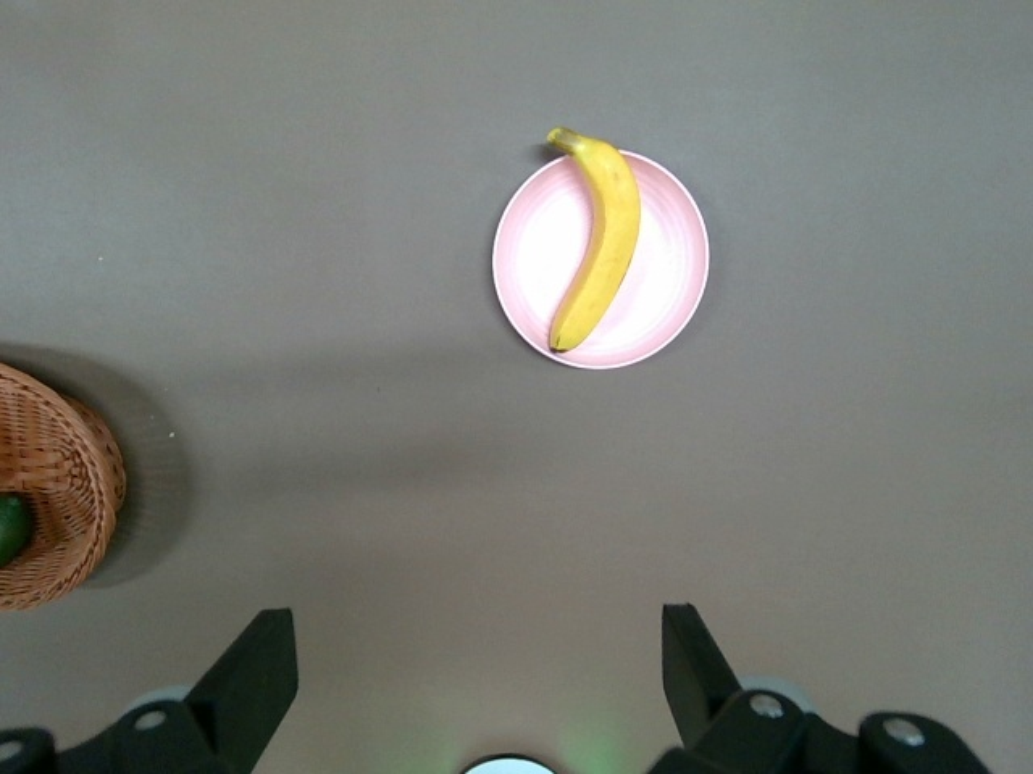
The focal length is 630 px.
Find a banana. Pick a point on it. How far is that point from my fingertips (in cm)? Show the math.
Where the fingertips would meet: pixel (479, 616), depth ~ 16.4 cm
Banana: pixel (604, 168), depth ~ 52.8 cm
Forward = object depth - fingertip depth = 52.8 - 16.4 = 36.4 cm
Right of the fingertips ~ 8.2 cm
Down from the fingertips ~ -24.7 cm
Total distance = sqrt(forward**2 + right**2 + down**2) = sqrt(36.4**2 + 8.2**2 + (-24.7)**2) = 44.7 cm
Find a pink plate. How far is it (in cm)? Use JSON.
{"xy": [546, 218], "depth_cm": 57.6}
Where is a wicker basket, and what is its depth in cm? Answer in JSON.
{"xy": [58, 450], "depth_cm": 58.9}
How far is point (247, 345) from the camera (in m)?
0.60
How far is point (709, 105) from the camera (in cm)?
56.6
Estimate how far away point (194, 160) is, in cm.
56.8
